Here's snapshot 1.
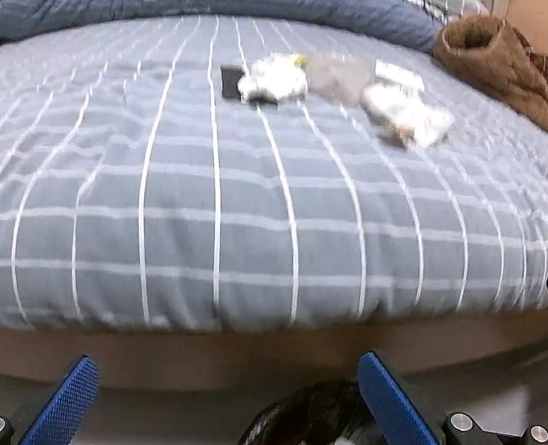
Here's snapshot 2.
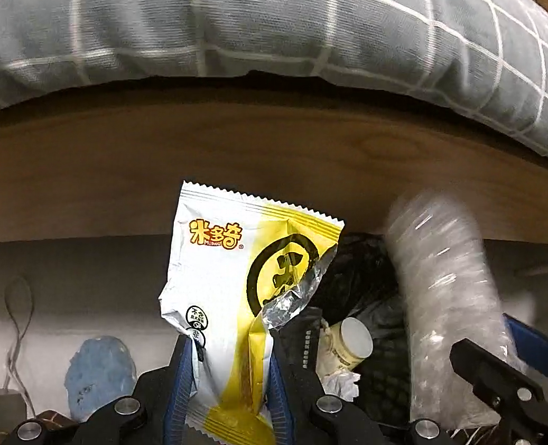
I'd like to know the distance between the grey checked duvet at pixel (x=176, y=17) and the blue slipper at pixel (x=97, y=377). approximately 46.9 cm
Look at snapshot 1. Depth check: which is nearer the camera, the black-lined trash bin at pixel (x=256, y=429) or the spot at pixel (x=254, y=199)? the spot at pixel (x=254, y=199)
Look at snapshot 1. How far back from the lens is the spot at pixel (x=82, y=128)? approximately 25.3 cm
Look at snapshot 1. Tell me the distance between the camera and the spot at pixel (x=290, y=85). approximately 34.0 cm
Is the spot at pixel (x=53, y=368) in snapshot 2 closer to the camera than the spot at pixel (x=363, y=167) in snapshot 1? nope
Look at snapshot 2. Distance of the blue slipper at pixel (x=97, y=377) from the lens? approximately 38.4 cm
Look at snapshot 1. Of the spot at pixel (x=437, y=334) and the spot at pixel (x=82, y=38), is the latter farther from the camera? yep
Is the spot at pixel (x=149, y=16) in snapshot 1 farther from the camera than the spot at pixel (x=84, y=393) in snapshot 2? yep
